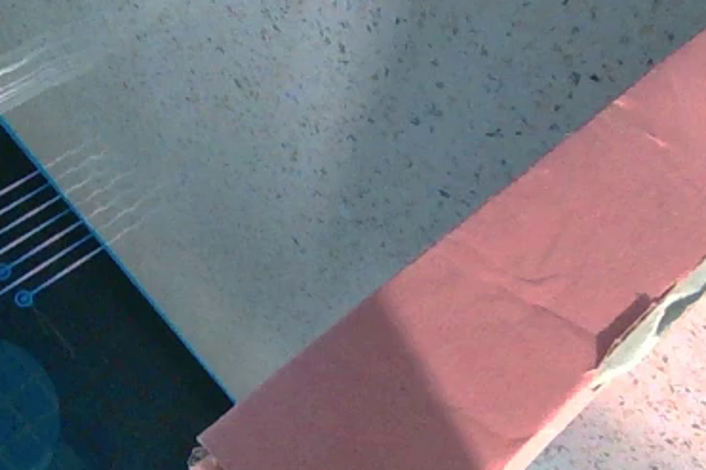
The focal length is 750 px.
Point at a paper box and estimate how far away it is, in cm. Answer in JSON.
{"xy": [364, 455], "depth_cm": 9.0}
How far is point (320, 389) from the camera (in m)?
0.093
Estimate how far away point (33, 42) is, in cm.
50.3
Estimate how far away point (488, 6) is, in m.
0.186
